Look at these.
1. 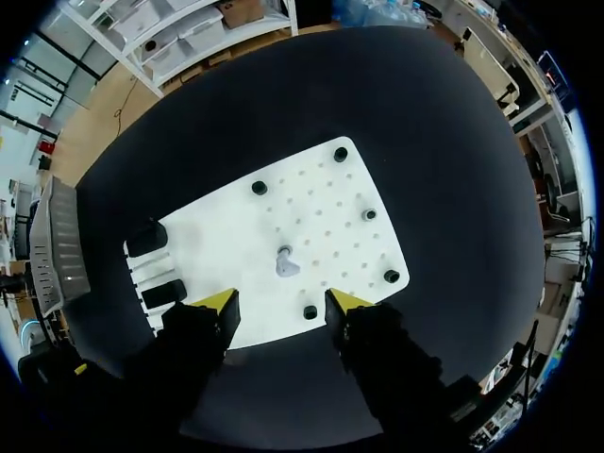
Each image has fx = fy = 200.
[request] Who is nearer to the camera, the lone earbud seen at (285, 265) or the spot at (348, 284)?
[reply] the lone earbud seen at (285, 265)
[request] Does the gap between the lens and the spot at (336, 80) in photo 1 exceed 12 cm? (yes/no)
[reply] yes
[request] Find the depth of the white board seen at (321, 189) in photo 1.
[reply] 17.7 cm
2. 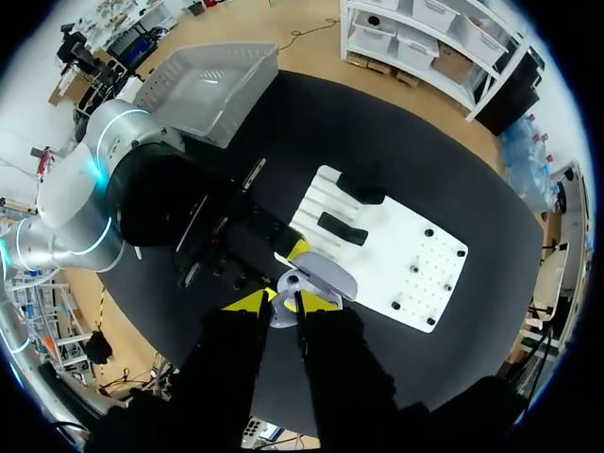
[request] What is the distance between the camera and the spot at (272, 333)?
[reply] 27.6 cm
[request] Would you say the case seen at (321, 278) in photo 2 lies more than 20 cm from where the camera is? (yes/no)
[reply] no
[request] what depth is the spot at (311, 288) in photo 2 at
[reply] 13.2 cm
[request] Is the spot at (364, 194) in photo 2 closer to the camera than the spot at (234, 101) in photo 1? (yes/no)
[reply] no
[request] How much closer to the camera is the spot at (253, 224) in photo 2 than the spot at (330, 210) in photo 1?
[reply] 2.8 cm
